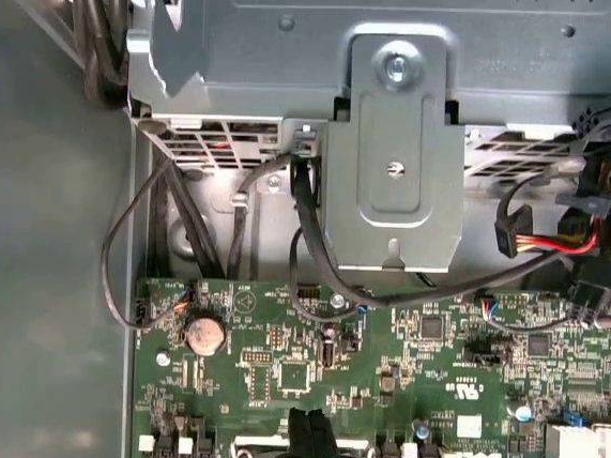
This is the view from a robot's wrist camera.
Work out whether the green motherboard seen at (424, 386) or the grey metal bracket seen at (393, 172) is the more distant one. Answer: The green motherboard.
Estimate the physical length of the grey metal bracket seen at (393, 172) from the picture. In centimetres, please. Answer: 8.2 centimetres.
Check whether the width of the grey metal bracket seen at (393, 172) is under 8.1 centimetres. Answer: Yep.
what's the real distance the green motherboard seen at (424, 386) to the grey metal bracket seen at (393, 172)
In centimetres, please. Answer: 13.6 centimetres.
